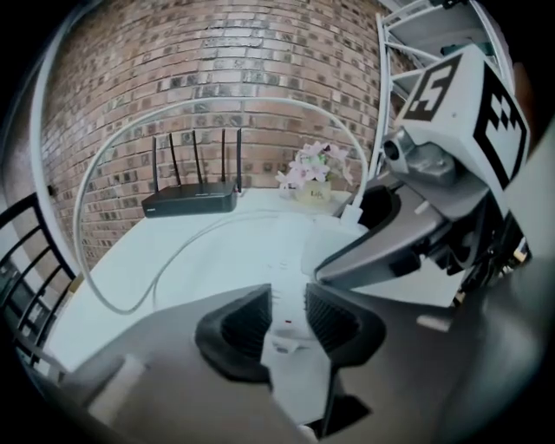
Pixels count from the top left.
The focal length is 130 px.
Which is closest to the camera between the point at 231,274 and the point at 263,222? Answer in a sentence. Depth-wise, of the point at 231,274 and the point at 263,222, the nearer is the point at 231,274.
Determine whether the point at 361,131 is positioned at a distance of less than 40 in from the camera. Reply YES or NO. YES
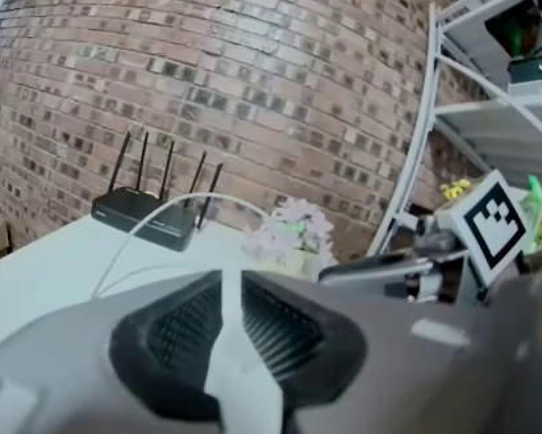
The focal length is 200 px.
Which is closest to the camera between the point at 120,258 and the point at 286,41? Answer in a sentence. Depth-wise, of the point at 120,258 and the point at 286,41, the nearer is the point at 120,258.
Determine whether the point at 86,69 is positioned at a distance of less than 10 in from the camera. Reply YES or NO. NO
